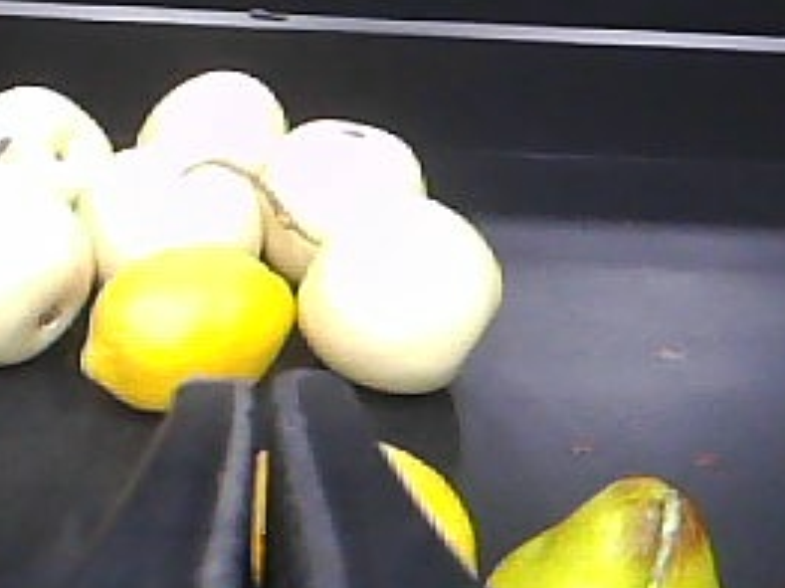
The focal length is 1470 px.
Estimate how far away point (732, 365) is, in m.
0.65
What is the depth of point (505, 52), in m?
0.82
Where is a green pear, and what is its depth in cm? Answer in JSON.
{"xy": [628, 559], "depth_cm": 41.7}
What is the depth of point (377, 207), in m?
0.62
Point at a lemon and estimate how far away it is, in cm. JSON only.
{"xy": [204, 311], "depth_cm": 57.6}
